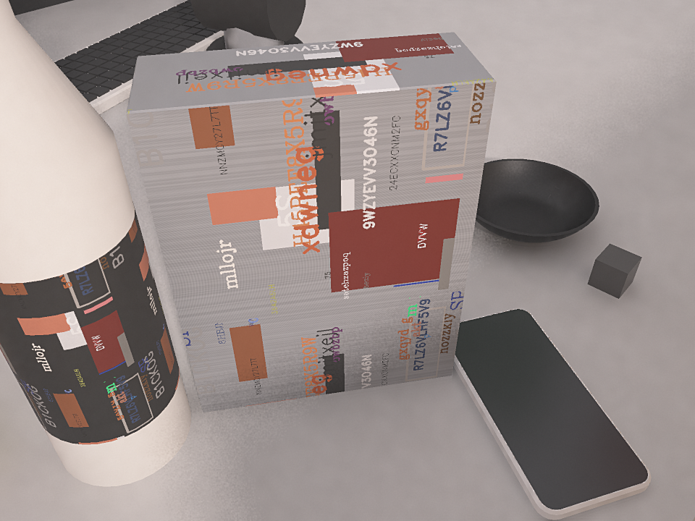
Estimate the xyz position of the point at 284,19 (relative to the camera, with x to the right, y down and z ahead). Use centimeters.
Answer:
(-6.8, -26.3, 68.5)

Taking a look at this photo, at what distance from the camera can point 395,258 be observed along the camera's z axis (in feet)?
1.075

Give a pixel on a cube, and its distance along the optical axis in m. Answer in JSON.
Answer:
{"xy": [614, 270], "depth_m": 0.444}

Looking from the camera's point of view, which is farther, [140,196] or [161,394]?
[140,196]

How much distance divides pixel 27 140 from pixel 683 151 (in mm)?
589

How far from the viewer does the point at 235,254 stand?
0.307m

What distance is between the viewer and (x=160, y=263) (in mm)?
488

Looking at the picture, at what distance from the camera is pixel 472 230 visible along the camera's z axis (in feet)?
1.065

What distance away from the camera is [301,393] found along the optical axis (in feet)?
1.261

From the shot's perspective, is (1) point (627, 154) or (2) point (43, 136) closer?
(2) point (43, 136)

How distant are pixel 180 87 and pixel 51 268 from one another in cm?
9.2

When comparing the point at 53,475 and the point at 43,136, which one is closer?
the point at 43,136

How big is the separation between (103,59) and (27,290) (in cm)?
59.0

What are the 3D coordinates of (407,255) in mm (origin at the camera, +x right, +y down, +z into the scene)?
(31, -3, 328)

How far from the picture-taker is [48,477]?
1.143ft

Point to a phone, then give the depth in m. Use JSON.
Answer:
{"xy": [544, 417], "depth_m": 0.366}

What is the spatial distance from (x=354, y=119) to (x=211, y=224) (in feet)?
0.272

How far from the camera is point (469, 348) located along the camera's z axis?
407 mm

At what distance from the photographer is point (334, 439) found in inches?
14.38
